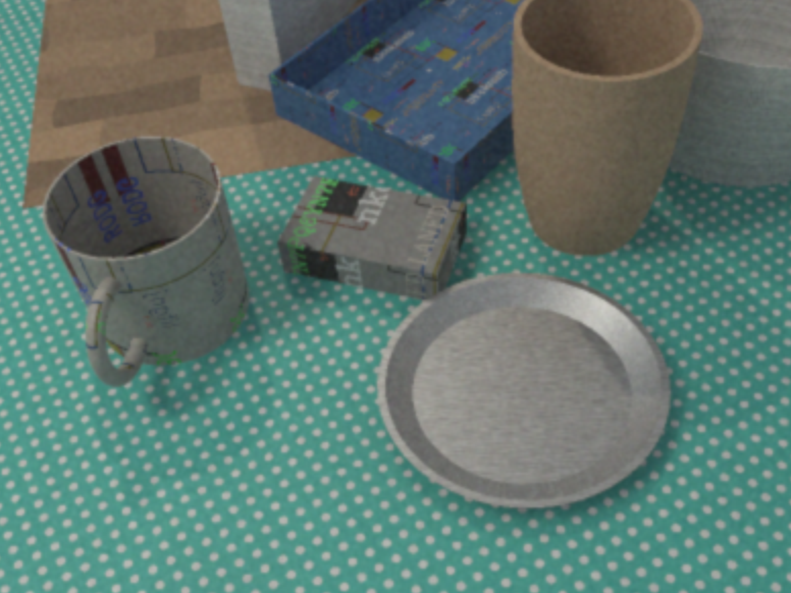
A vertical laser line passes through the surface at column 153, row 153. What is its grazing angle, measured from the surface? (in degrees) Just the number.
0
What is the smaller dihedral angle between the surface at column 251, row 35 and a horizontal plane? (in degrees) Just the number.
90
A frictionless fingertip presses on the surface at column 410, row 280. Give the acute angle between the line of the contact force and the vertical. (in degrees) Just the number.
89
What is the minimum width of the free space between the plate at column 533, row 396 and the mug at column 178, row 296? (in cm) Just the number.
9.3
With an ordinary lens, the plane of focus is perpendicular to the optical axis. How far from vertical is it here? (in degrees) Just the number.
49
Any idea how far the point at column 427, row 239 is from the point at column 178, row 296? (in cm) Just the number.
14.9
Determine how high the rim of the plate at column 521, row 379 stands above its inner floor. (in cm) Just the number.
0.9
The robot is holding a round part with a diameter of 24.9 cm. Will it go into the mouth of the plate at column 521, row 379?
No.
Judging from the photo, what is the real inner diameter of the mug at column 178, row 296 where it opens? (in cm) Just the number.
9.2
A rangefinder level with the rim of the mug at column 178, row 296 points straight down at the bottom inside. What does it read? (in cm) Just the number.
8.5
